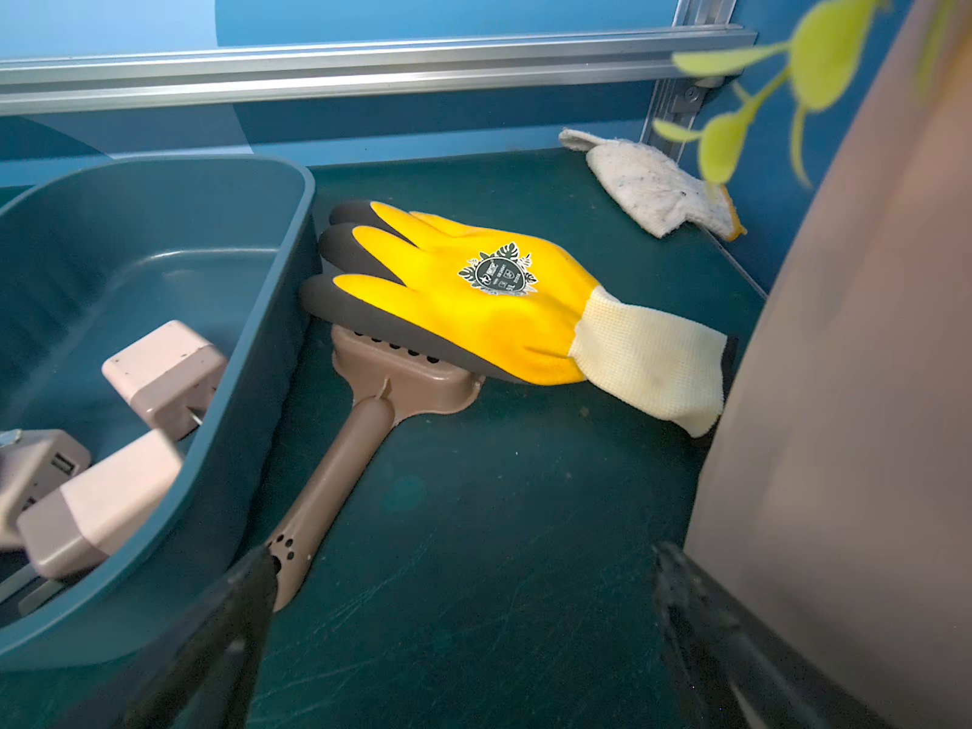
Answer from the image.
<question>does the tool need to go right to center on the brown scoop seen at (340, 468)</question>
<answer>nope</answer>
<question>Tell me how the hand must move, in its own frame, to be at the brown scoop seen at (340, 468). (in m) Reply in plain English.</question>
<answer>Go 0.054 meters left, 0.041 meters down and 0.080 meters forward.</answer>
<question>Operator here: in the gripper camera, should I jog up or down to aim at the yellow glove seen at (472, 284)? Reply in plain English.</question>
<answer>Up from the camera's view.</answer>
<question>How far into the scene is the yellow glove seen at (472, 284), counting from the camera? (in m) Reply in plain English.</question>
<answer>Somewhere near 0.219 meters.</answer>
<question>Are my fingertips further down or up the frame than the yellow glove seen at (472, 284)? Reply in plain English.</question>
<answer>The fingertips are further down in the frame.</answer>
